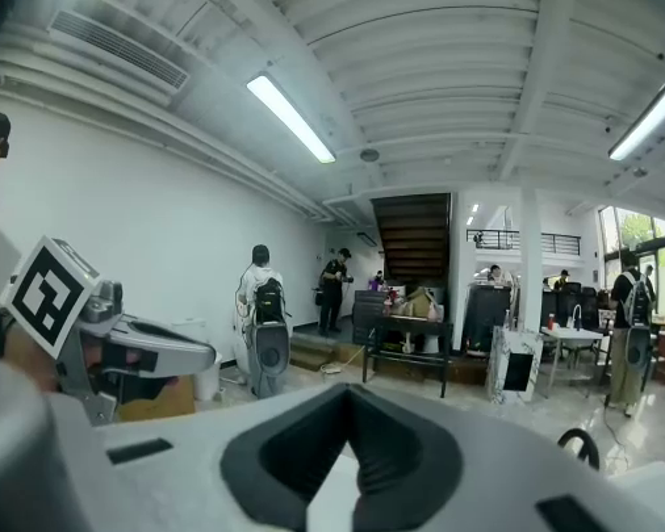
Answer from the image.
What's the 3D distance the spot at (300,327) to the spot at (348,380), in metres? Roughly 1.845m
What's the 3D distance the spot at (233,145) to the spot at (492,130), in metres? Roughly 3.091m
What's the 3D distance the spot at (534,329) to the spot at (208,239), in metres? Roughly 4.363m
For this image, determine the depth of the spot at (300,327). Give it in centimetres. Roughly 393.5cm
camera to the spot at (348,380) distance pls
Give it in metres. Roughly 2.320m
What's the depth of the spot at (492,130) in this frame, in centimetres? Roughly 156.4cm
